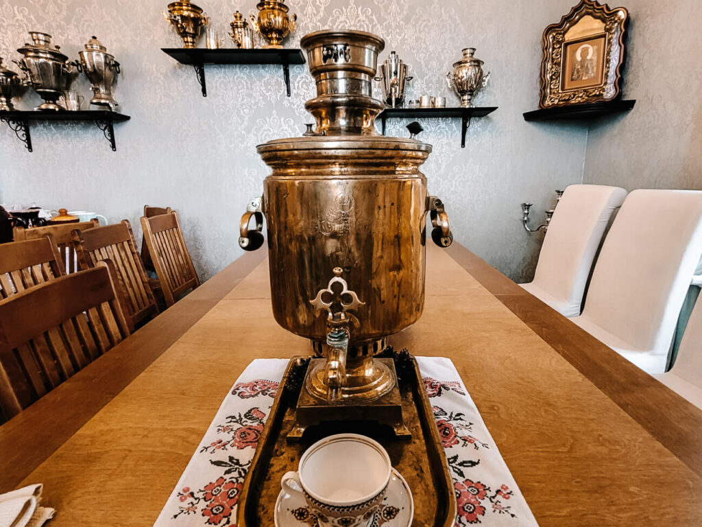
What's the end-to-end length of the black wall shelf at pixel column 236, row 57?
[a] 71 cm
[b] 41 cm
Answer: a
Can the hand, opened 40 cm, get around the samovar stand?
[a] Yes
[b] No
Answer: a
What's the camera depth reading for the black wall shelf at pixel column 236, row 57?
[a] 606 cm
[b] 376 cm
[c] 234 cm
Answer: c
Tell me how far into the scene the samovar stand sits, measured from the camera.
[a] 82 cm
[b] 153 cm
Answer: a
